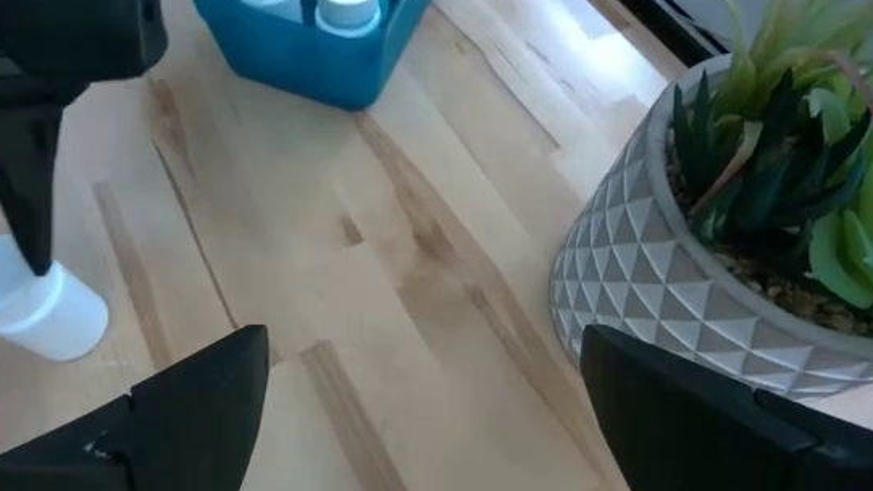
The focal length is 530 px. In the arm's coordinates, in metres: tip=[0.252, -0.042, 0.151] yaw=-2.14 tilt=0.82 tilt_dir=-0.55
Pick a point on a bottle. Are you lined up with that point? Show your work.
Bottle: pixel (357, 10)
Spot straight below the gripper: (416, 452)
Error right in the image ~ -0.031 m
Error up in the image ~ 0.228 m
Image right, in the arm's axes = (cos(yaw), sin(yaw)) = (cos(-2.14), sin(-2.14)) = (-0.539, -0.842)
Image up, in the arm's axes = (-sin(yaw), cos(yaw)) = (0.842, -0.539)
Move = error right * image right + error up * image up = -0.031 * (-0.539, -0.842) + 0.228 * (0.842, -0.539) = (0.209, -0.097) m
New position = tip + move = (0.252, -0.042) + (0.209, -0.097) = (0.461, -0.139) m
Length of the move = sqrt(0.209**2 + (-0.097)**2) = 0.230 m
Lined up (within 0.02 m)? 0.230 >= 0.02, so no
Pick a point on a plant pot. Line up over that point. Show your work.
Plant pot: pixel (641, 281)
Spot straight below the gripper: (416, 452)
Error right in the image ~ 0.084 m
Error up in the image ~ 0.050 m
Image right, in the arm's axes = (cos(yaw), sin(yaw)) = (cos(-2.14), sin(-2.14)) = (-0.539, -0.842)
Image up, in the arm's axes = (-sin(yaw), cos(yaw)) = (0.842, -0.539)
Move = error right * image right + error up * image up = 0.084 * (-0.539, -0.842) + 0.050 * (0.842, -0.539) = (-0.003, -0.098) m
New position = tip + move = (0.252, -0.042) + (-0.003, -0.098) = (0.249, -0.140) m
Length of the move = sqrt((-0.003)**2 + (-0.098)**2) = 0.098 m
Already lined up (within 0.02 m)? 0.098 >= 0.02, so no
